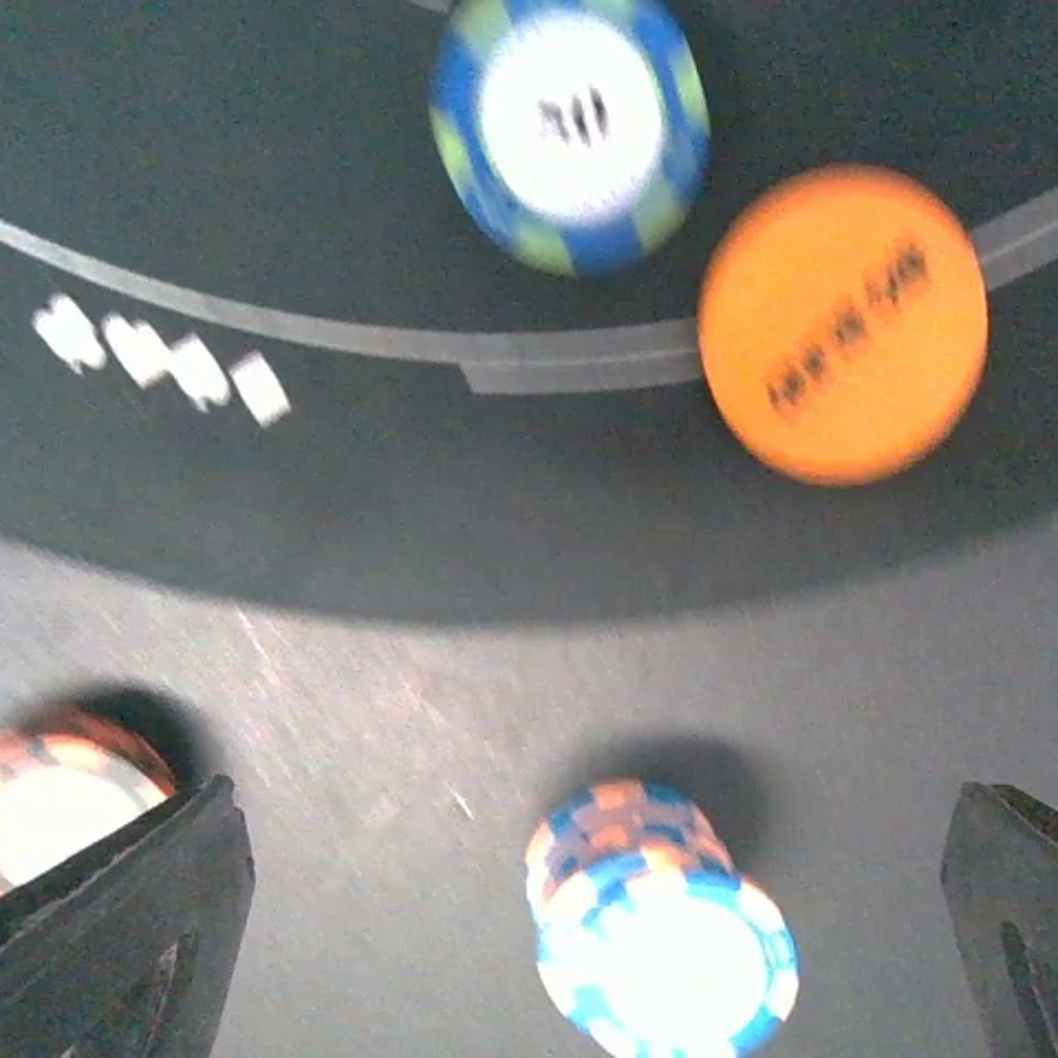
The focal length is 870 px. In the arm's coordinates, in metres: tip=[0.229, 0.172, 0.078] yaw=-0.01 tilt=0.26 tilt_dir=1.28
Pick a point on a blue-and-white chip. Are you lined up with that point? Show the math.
Blue-and-white chip: pixel (569, 115)
Going straight down, the gripper lands at: (569, 636)
Gap right in the picture ≈ 0.000 m
Gap up in the picture ≈ 0.086 m
Picture right, in the arm's axes = (cos(yaw), sin(yaw)) = (cos(-0.01), sin(-0.01)) = (1.000, -0.010)
Picture up, in the arm's axes = (-sin(yaw), cos(yaw)) = (0.010, 1.000)
Move = gap right × picture right + gap up × picture up = 0.000 × (1.000, -0.010) + 0.086 × (0.010, 1.000) = (0.001, 0.086) m
New position = tip + move = (0.229, 0.172) + (0.001, 0.086) = (0.230, 0.258) m
Length of the move = √(0.001² + 0.086²) = 0.086 m
Lined up (within 0.02 m)? 0.086 ≥ 0.02, so no
